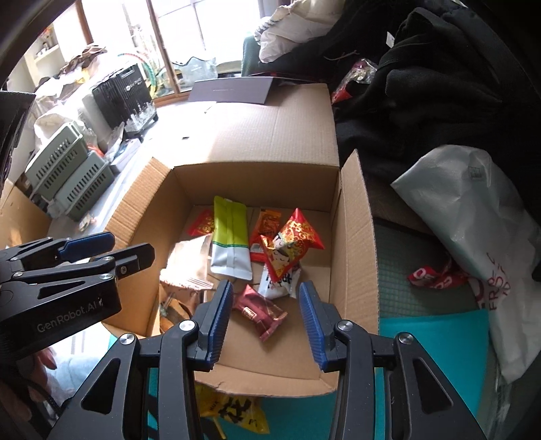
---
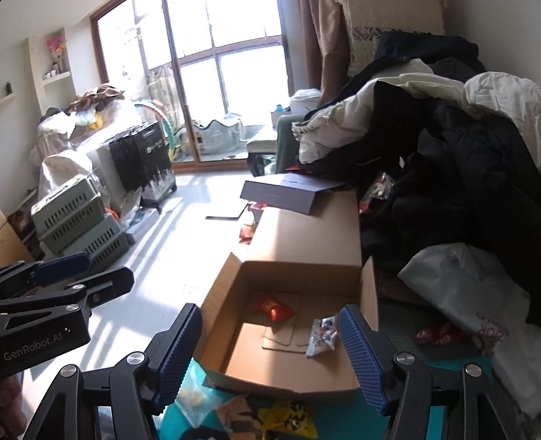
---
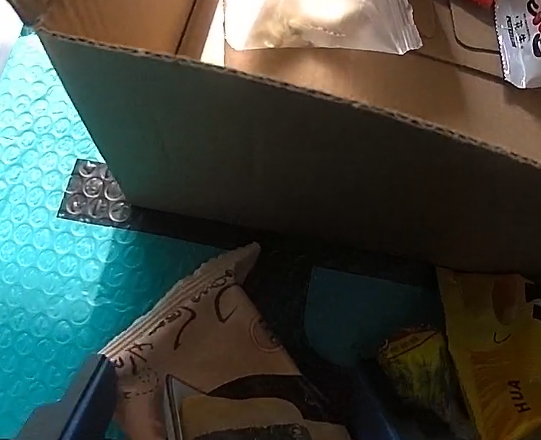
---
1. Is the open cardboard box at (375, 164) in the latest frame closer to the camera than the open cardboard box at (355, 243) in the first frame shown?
Yes
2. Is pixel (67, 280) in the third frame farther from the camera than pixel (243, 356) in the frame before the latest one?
No
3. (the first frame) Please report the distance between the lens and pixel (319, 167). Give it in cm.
23.5 centimeters
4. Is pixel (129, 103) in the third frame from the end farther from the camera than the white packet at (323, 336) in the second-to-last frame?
Yes
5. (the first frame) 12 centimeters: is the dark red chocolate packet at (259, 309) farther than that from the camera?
Yes
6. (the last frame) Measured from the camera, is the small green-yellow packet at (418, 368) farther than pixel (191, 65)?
Yes
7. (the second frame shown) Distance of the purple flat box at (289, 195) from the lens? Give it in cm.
60.2 centimeters
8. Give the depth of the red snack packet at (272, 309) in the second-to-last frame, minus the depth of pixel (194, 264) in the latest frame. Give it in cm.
31.3 centimeters
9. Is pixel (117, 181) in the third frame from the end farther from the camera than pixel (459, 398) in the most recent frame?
Yes
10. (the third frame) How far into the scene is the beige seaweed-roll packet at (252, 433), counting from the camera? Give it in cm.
10.8 centimeters
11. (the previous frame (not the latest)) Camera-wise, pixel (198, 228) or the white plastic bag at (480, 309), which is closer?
The white plastic bag at (480, 309)
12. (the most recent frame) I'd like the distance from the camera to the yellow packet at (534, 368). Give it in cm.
11.0 centimeters
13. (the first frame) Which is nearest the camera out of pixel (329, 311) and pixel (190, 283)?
Pixel (329, 311)
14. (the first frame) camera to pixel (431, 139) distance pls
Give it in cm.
15.2 centimeters
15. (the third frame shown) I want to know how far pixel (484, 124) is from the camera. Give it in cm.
16.9 centimeters
